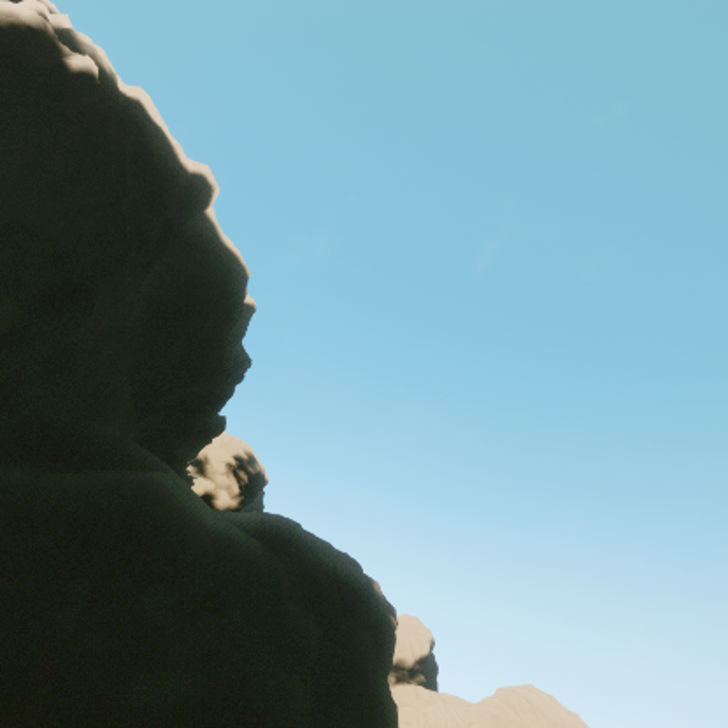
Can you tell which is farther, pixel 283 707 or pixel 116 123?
pixel 116 123

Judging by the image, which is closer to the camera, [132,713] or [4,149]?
[132,713]

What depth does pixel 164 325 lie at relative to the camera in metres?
34.8

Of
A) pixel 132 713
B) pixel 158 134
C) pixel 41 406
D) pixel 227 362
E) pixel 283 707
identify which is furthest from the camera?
pixel 227 362

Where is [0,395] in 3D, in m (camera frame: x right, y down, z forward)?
(-17.02, 1.48, 24.35)

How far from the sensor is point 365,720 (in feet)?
78.7

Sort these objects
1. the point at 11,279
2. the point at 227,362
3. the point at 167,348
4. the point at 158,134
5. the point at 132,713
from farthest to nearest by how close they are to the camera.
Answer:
the point at 227,362, the point at 167,348, the point at 158,134, the point at 11,279, the point at 132,713

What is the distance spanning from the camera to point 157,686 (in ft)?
66.0

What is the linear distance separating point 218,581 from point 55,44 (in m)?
25.5

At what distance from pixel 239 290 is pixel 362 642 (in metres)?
25.5

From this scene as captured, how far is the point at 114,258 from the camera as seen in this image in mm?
27986

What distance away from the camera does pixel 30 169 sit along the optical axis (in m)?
24.3

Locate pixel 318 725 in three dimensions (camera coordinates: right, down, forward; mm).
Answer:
(-1933, 15197, 22014)

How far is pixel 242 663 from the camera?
2151 centimetres

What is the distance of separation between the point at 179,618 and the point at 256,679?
4653mm

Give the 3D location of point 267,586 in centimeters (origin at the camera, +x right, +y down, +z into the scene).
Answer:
(-484, 1110, 2644)

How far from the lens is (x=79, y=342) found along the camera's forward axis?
28.1 m

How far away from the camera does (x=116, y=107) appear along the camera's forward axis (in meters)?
28.5

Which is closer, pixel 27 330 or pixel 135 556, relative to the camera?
pixel 135 556

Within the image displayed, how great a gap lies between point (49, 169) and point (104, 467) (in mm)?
14419

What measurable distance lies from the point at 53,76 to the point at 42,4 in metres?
4.14

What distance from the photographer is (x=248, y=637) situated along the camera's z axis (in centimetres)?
2275

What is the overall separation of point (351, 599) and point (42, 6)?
3193 cm
